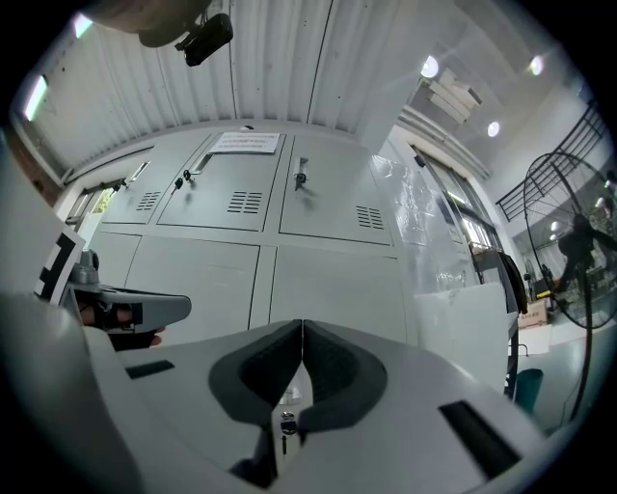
the spot at [425, 320] depth estimate - 9.4 inches
the spot at [218, 196] depth estimate - 11.5 inches
the spot at [376, 157] depth estimate - 24.1 inches
